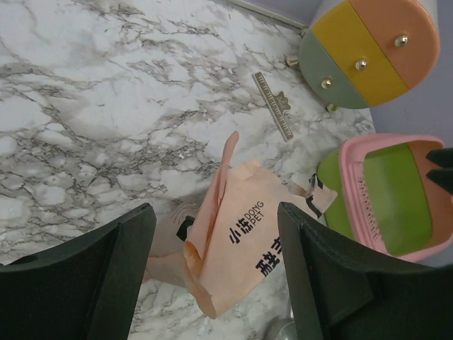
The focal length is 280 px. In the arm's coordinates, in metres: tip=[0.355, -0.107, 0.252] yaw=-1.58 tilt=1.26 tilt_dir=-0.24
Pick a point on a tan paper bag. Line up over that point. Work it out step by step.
Tan paper bag: pixel (219, 253)
Going straight down, the gripper lands at: (110, 238)
Gap right in the image: about 0.033 m
Gap up in the image: about -0.021 m
Image right, in the arm's axes = (cos(yaw), sin(yaw)) = (cos(-1.58), sin(-1.58)) = (-0.009, -1.000)
Image up, in the arm's axes = (-sin(yaw), cos(yaw)) = (1.000, -0.009)
Move = gap right * image right + gap up * image up = 0.033 * (-0.009, -1.000) + (-0.021) * (1.000, -0.009) = (-0.021, -0.033) m
Target = tip + move = (0.355, -0.107) + (-0.021, -0.033) = (0.334, -0.140) m
Length of the move = sqrt((-0.021)^2 + (-0.033)^2) = 0.039 m
Lined up to begin with (within 0.02 m)? 0.039 >= 0.02, so no
